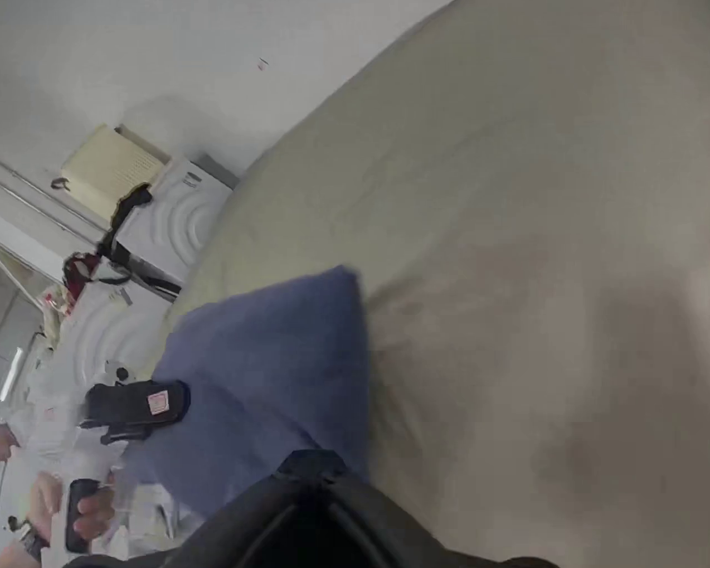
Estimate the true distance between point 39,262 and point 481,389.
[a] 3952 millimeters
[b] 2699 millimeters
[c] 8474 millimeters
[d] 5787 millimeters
b
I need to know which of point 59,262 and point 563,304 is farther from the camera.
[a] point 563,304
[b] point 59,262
b
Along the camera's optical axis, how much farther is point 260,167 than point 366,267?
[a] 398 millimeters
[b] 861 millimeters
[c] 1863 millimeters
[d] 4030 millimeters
b
